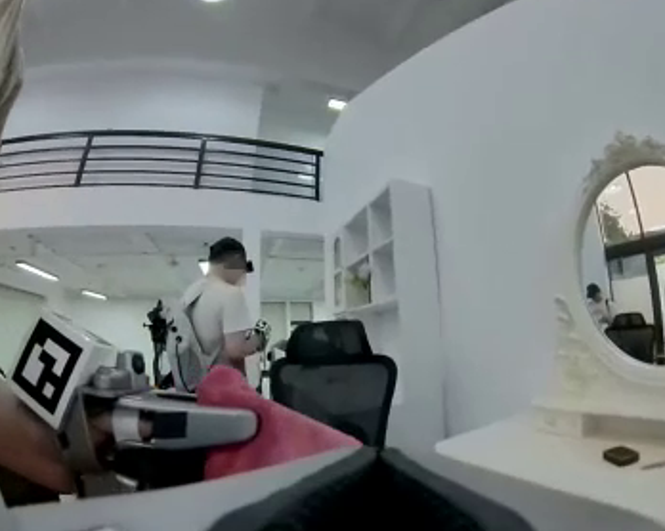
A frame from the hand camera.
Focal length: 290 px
Operator: Q: distance between point (x=547, y=220) and point (x=637, y=195)?
a) 15.1cm
b) 32.7cm
Robot: b
Operator: How far into the scene is the cloth at (x=266, y=436), counting from the camera?
a) 11.5cm
b) 20.4cm
Robot: b
Operator: Which lies at the greater depth: point (x=545, y=323) or point (x=637, y=195)?
a) point (x=545, y=323)
b) point (x=637, y=195)
Robot: a
Operator: Let me know the depth of point (x=279, y=148).
a) 117.9cm
b) 267.3cm
c) 177.5cm
d) 402.4cm
Robot: d
Operator: From where this photo was taken, how far away is point (x=251, y=209)?
a) 550.2cm
b) 359.3cm
Robot: b
Operator: Check whether the distance from the camera to point (x=513, y=75) exceeds 66cm.
a) Yes
b) No
Robot: a
